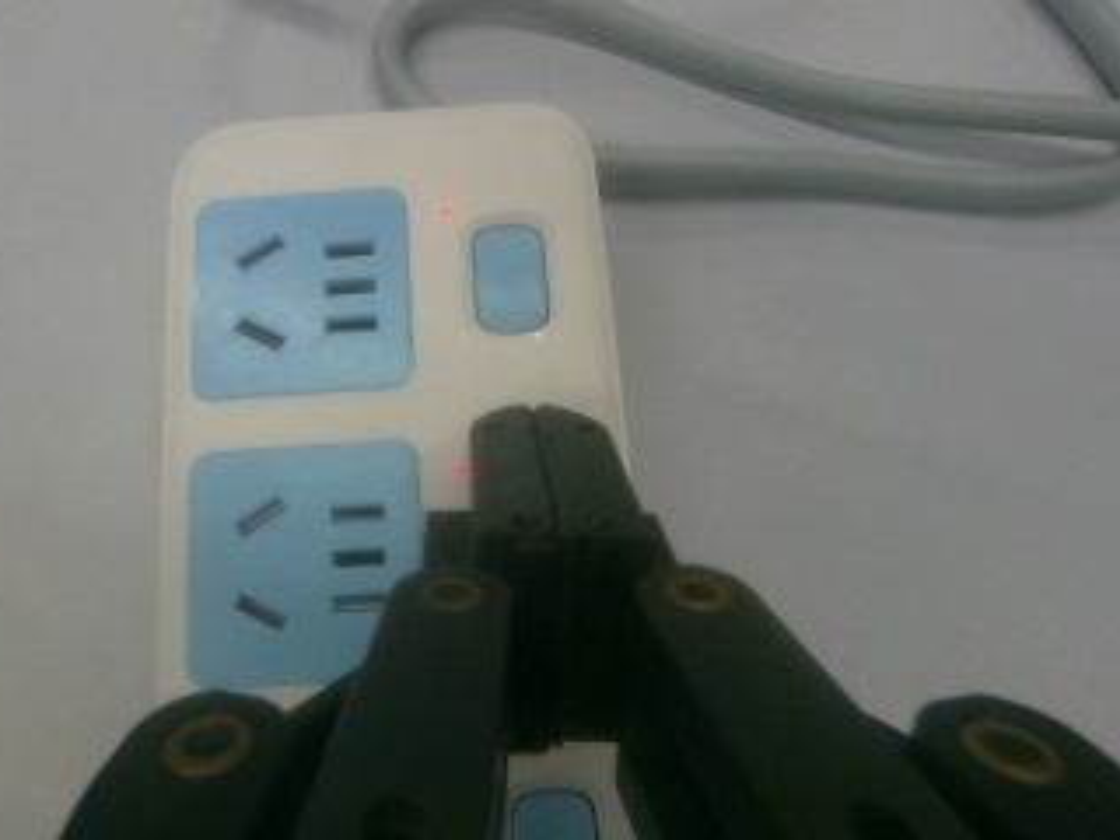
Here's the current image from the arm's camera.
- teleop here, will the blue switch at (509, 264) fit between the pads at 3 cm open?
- yes
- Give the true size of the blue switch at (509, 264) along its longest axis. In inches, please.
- Estimated 0.7 in.
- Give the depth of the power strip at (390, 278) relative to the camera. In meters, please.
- About 0.120 m from the camera.
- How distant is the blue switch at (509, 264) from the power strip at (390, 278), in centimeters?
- They're about 1.9 cm apart.
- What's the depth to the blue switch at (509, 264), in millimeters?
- Around 120 mm.
